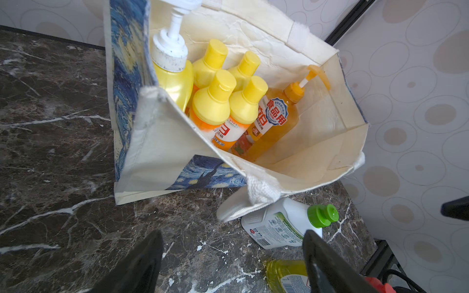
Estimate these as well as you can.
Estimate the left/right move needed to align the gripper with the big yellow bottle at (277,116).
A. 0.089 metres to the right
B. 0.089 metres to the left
A
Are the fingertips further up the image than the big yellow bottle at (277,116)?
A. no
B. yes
A
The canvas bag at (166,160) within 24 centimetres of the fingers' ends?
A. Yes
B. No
A
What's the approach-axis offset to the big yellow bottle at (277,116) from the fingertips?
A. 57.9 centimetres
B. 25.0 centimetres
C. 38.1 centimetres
B
